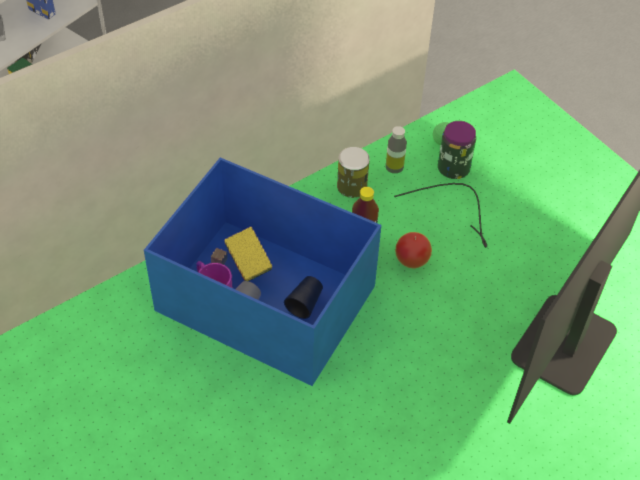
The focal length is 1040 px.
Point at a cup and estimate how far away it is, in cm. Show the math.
Pixel: (304, 297)
Edge pixels: (293, 291), (316, 302)
Apparent span = √((316 - 293)² + (302 - 291)²) = 25 px
Real span ≈ 5.8 cm
Distance from the camera = focal length · real span / apparent span = 1040 · 5.8 / 25 = 241.3 cm
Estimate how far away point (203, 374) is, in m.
2.212
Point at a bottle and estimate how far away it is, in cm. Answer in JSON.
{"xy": [396, 151], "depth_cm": 252.2}
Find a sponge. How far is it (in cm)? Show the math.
Pixel: (248, 254)
Edge pixels: (237, 233), (259, 275)
Apparent span = √((259 - 237)² + (275 - 233)²) = 47 px
Real span ≈ 10.9 cm
Distance from the camera = focal length · real span / apparent span = 1040 · 10.9 / 47 = 241.2 cm
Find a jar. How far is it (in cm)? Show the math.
Pixel: (457, 149)
Edge pixels: (451, 178), (462, 121)
Apparent span = √((462 - 451)² + (178 - 121)²) = 58 px
Real span ≈ 14.5 cm
Distance from the camera = focal length · real span / apparent span = 1040 · 14.5 / 58 = 260.0 cm
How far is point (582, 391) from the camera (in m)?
2.202
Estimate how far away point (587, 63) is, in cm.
400.6
